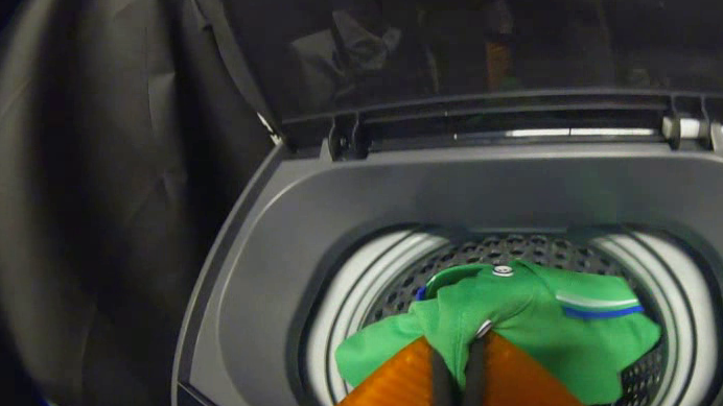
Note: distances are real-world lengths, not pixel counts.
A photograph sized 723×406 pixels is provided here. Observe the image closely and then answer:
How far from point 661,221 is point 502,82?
17.6cm

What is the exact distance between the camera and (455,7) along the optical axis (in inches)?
7.22

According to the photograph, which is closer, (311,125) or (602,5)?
(602,5)

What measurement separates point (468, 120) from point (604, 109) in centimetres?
10.2

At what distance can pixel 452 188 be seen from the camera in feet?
0.84

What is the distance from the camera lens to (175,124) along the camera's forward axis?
60.3cm

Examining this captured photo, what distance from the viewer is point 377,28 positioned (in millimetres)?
218

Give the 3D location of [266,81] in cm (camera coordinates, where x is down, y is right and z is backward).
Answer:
(-12.5, -9.5, -29.5)

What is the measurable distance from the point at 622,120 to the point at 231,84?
26.85 inches

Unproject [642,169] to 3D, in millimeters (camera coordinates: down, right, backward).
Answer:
(-26, 181, -169)

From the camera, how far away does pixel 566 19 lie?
154 millimetres

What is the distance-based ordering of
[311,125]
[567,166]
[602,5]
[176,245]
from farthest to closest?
1. [176,245]
2. [311,125]
3. [567,166]
4. [602,5]

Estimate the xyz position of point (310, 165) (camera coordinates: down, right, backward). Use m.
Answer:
(-0.036, -0.044, -0.287)

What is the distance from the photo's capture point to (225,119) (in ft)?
2.23

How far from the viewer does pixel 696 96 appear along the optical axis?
13.4 cm

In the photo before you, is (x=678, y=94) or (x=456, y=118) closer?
(x=678, y=94)

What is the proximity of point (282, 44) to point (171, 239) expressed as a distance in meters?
0.53

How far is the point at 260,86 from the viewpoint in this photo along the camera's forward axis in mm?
302

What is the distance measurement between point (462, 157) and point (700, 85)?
0.612ft

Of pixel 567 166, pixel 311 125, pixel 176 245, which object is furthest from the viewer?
pixel 176 245

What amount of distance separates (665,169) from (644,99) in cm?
5.8

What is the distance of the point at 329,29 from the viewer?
232mm

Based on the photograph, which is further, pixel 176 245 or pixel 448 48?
pixel 176 245
